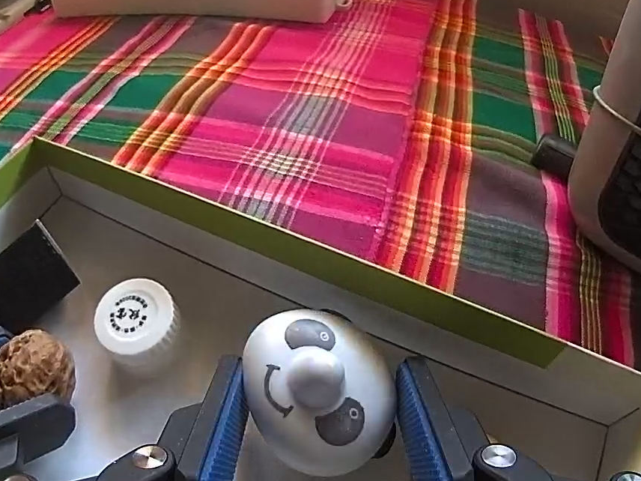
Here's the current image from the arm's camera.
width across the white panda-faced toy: 1.4 inches
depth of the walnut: 4.3 inches
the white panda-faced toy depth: 4.0 inches
